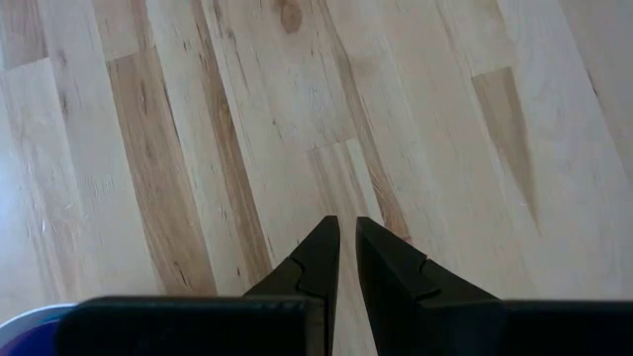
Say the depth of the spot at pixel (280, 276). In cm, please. Roughly 6.7 centimeters.
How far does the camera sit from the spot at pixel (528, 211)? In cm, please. Roughly 23.0 centimeters from the viewpoint.
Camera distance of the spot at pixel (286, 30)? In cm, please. Approximately 25.2 centimeters.
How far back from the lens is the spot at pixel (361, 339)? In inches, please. Depth: 9.0 inches.
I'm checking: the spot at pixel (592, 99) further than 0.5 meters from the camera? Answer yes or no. no
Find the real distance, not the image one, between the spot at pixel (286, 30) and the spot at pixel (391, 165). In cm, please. approx 13.5 centimeters
